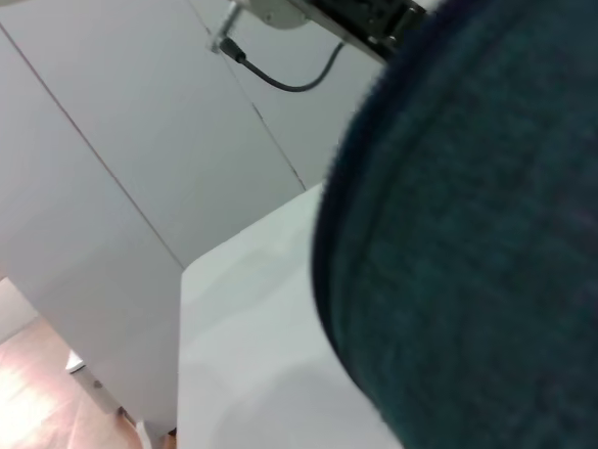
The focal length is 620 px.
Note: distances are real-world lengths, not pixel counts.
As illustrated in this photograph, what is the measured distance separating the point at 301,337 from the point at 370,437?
13.6 cm

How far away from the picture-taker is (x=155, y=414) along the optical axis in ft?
5.71

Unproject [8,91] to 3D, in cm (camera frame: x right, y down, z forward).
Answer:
(-65.3, -29.9, 142.5)

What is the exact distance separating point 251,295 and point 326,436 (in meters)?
0.23

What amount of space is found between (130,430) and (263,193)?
3.109ft

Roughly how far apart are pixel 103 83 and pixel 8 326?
2.79 meters

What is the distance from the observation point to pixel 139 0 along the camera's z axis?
54.58 inches

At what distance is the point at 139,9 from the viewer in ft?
4.57

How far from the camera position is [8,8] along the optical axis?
1369 millimetres

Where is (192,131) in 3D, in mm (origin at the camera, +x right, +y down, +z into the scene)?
(-254, -222, 1488)

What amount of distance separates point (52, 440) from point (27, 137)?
48.80 inches

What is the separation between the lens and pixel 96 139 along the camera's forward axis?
1.48 meters

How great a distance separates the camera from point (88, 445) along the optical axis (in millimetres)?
2048

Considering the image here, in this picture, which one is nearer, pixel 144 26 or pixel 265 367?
pixel 265 367

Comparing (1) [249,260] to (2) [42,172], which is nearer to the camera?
(1) [249,260]

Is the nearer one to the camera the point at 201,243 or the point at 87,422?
the point at 201,243

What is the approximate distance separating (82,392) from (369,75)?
170.4 centimetres

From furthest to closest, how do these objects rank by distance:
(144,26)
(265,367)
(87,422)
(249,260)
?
1. (87,422)
2. (144,26)
3. (249,260)
4. (265,367)

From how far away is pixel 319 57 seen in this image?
1.46 meters

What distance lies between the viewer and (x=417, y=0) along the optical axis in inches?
50.29

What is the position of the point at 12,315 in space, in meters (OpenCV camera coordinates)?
(-1.753, 0.559, 3.866)

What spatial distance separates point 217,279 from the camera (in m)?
0.65

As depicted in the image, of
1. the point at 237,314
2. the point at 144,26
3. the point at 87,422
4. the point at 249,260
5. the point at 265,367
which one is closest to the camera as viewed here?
the point at 265,367
